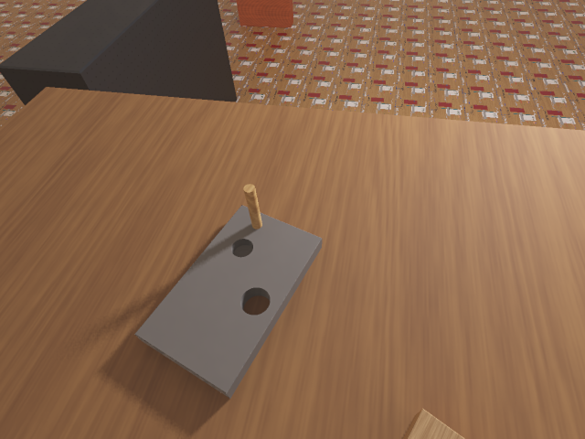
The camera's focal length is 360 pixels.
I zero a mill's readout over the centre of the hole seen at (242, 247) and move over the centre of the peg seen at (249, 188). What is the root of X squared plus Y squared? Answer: 0.027 metres
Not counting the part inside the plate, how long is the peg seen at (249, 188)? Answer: 0.048 metres
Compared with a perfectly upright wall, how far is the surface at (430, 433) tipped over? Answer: 90°
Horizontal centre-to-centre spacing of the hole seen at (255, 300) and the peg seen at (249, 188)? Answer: 0.073 metres
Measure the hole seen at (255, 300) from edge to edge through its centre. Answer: 0.023 metres
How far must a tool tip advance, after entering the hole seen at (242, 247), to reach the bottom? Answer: 0.010 metres
